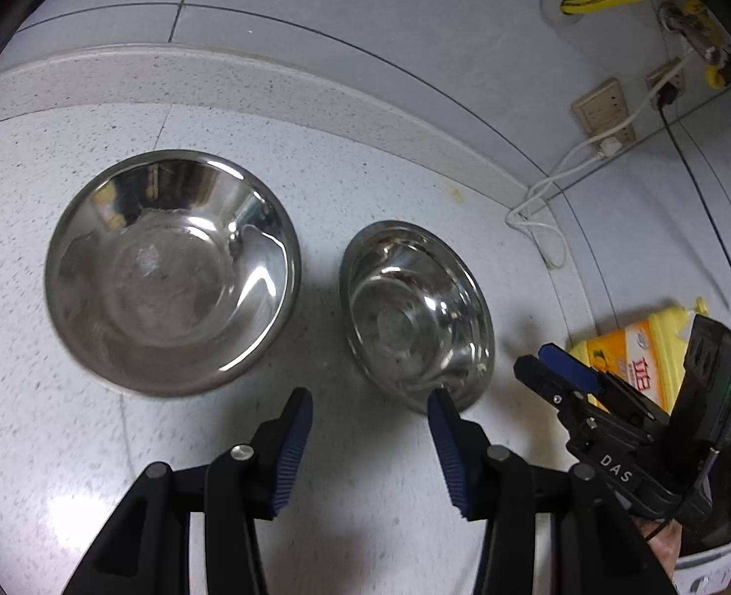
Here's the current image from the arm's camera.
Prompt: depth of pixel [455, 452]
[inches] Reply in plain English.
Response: From where the picture was taken, pixel [455, 452] is about 3.0 in away.

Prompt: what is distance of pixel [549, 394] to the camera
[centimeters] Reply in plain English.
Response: From the viewpoint of this photo, pixel [549, 394] is 16.7 cm away.

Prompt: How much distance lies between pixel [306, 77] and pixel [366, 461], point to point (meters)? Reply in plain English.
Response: Measured point to point, pixel [306, 77] and pixel [366, 461] are 0.262 m apart.

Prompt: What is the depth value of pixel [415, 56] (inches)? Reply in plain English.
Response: The z-distance from the camera to pixel [415, 56] is 7.4 in.

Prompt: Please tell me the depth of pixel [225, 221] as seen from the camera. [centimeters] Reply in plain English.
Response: The camera is separated from pixel [225, 221] by 14.2 cm.

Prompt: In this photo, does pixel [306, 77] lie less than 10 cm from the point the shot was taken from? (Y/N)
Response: N

